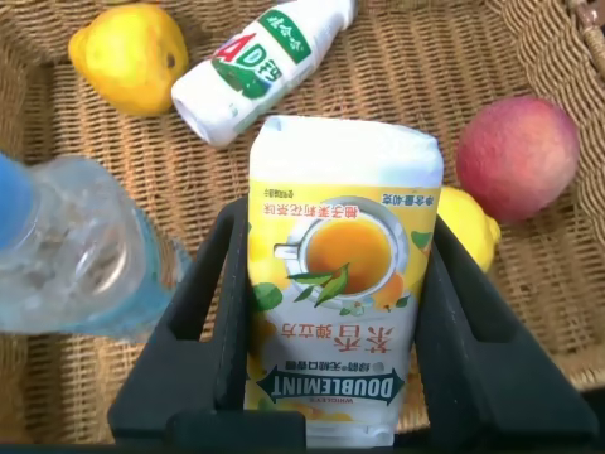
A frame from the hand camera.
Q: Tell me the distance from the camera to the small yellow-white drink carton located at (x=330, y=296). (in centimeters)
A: approximately 10.5 cm
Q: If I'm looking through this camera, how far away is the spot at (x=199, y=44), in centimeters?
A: approximately 32.4 cm
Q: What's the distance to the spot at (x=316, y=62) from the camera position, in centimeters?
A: approximately 28.7 cm
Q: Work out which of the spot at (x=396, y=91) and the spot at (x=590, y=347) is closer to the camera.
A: the spot at (x=590, y=347)
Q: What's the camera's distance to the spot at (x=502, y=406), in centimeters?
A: approximately 7.5 cm
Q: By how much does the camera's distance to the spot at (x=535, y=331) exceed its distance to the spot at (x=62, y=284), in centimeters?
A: approximately 13.1 cm
